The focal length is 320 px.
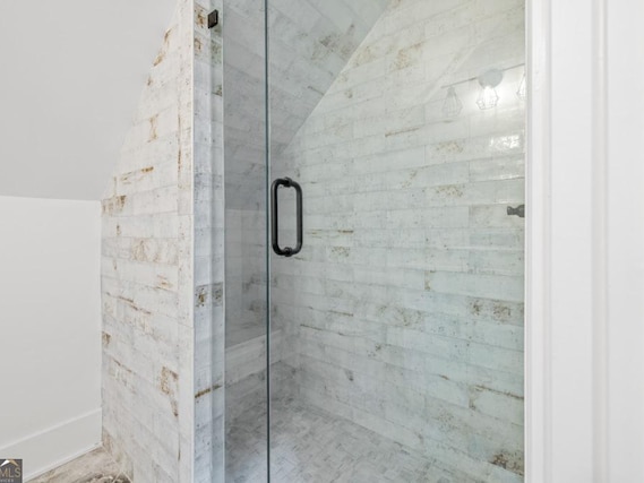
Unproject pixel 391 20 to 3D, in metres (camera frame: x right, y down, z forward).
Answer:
(0.33, -1.08, 1.56)

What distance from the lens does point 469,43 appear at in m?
1.39

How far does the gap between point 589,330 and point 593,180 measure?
0.54ft

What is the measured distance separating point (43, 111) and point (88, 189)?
398 millimetres

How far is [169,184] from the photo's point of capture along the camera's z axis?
1.12 meters

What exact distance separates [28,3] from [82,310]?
124 centimetres

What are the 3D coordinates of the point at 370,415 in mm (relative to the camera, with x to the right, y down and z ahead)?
(252, 913, 1670)

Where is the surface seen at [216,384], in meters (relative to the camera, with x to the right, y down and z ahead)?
(-0.37, 0.50, 1.09)

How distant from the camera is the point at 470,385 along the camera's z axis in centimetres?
142

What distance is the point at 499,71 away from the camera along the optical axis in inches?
52.0

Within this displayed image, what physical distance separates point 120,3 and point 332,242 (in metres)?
1.32

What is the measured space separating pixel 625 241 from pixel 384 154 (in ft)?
4.50

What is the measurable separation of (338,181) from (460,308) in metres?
0.88

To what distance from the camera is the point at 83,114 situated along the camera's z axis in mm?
1247

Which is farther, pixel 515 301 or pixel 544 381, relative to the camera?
pixel 515 301

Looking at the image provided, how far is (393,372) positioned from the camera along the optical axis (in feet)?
5.37

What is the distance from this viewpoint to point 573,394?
1.20ft

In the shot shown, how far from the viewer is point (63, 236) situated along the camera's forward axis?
1.45 meters

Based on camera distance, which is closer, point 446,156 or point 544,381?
point 544,381

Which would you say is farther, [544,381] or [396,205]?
[396,205]

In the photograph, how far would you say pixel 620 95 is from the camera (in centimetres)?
34

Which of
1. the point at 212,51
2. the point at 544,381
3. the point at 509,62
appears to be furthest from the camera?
the point at 509,62

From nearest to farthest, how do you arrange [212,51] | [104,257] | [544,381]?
[544,381]
[212,51]
[104,257]
